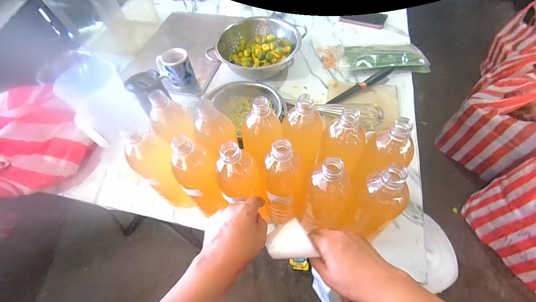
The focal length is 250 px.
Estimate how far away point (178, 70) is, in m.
0.77
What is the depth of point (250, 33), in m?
0.79
